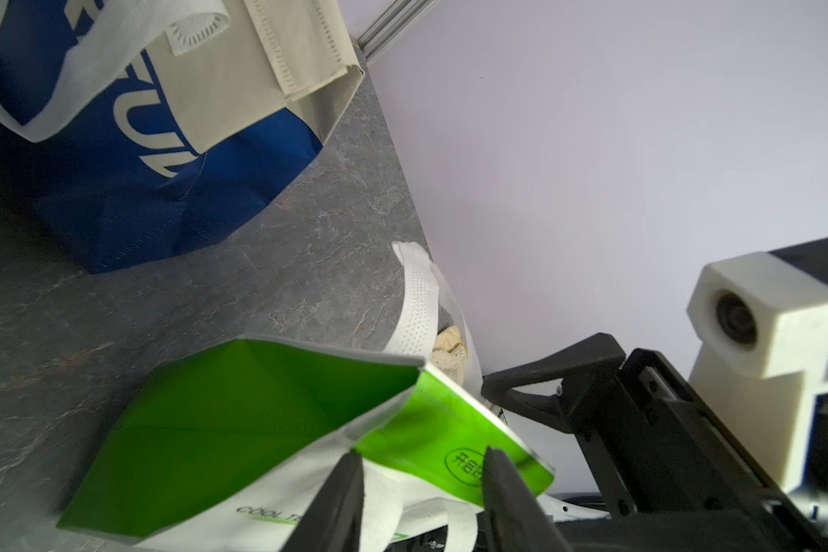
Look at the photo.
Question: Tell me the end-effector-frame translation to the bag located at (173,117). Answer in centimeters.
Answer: left 11.3; up 8.5; forward 10.6

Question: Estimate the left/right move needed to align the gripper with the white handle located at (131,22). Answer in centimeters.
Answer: left 11.5

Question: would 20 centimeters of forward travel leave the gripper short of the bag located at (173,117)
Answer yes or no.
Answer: no

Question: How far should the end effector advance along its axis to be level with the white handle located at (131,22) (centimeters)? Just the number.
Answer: 10.0

